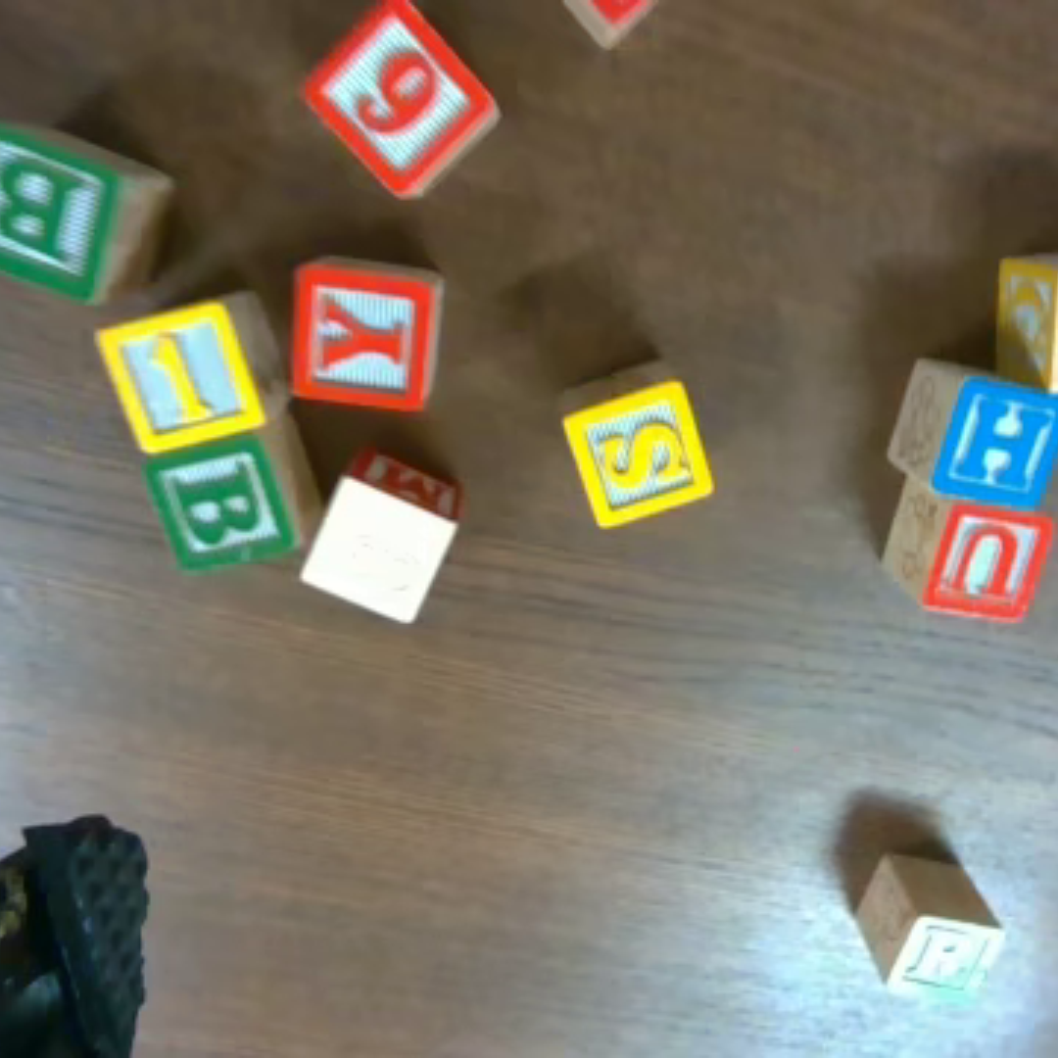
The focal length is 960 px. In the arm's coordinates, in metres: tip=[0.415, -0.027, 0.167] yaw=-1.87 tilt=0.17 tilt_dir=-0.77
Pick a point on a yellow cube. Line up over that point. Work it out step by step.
Yellow cube: pixel (633, 439)
Where the gripper would land: (560, 457)
Error right in the image ≈ 0.017 m
Error up in the image ≈ 0.012 m
Image right, in the arm's axes = (cos(yaw), sin(yaw)) = (cos(-1.87), sin(-1.87)) = (-0.295, -0.956)
Image up, in the arm's axes = (-sin(yaw), cos(yaw)) = (0.956, -0.295)
Move = error right · image right + error up · image up = 0.017 · (-0.295, -0.956) + 0.012 · (0.956, -0.295) = (0.006, -0.020) m
Target = tip + move = (0.415, -0.027) + (0.006, -0.020) = (0.421, -0.047) m
Distance to move = √(0.006² + (-0.020)²) = 0.021 m
Lined up before moving (within 0.02 m)? 0.021 ≥ 0.02, so no
